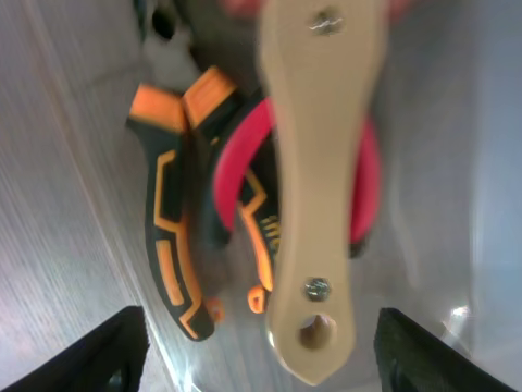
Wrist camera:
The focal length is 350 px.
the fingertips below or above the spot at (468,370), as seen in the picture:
Above.
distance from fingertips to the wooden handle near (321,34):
8.2 centimeters.
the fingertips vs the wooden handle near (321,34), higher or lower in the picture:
Lower.
